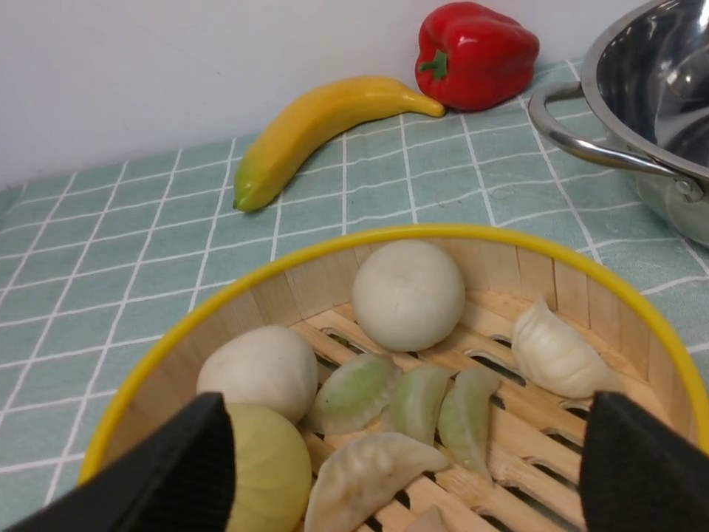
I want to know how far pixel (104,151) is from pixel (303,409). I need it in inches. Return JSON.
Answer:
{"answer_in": 13.7}
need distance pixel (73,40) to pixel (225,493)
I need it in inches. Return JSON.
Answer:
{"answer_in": 17.2}
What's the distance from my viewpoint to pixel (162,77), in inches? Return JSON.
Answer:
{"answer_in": 19.3}
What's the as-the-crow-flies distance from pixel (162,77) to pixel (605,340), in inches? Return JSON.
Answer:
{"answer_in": 14.4}
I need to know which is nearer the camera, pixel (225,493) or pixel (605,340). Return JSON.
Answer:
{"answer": "pixel (225,493)"}
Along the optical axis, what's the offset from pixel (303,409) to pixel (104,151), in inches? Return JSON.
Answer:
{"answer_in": 10.6}
